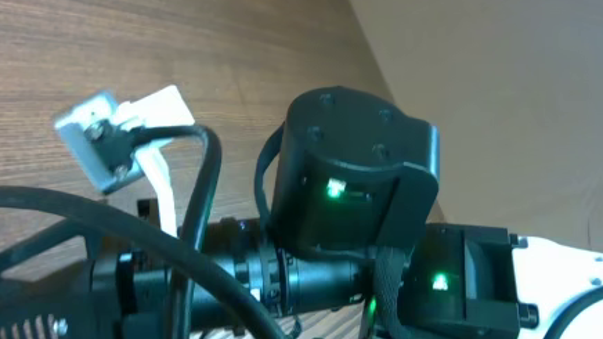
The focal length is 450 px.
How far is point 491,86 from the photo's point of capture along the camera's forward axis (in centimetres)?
81.0

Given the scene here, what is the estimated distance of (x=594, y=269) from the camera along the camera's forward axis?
214 mm

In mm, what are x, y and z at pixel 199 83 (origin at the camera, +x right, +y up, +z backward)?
(-113, 94, -506)

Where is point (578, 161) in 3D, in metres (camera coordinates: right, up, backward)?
(0.465, 0.014, -0.746)

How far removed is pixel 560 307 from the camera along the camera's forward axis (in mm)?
203

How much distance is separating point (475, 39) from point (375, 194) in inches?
29.07

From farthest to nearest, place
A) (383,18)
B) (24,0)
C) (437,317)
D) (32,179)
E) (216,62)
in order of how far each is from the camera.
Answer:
(383,18) > (216,62) > (24,0) > (32,179) > (437,317)

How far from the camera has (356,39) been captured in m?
0.90

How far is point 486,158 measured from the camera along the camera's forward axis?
0.83 m

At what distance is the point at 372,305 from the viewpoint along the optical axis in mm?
222

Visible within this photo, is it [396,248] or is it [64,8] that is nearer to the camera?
[396,248]

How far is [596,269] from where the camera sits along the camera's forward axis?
214mm

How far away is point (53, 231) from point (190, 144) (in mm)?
230

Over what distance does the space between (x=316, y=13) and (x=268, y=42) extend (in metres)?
0.20

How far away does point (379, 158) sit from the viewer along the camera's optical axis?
0.577 ft

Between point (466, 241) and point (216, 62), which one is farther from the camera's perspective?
point (216, 62)

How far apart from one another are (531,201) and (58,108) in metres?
0.75

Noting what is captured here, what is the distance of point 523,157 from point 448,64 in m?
0.22

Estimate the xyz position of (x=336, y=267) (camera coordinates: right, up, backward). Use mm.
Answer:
(18, -49, -223)

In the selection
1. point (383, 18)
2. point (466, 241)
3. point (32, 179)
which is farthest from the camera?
point (383, 18)

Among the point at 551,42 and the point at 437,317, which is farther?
the point at 551,42

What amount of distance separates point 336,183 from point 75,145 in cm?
10.8

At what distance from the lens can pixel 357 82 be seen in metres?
0.83
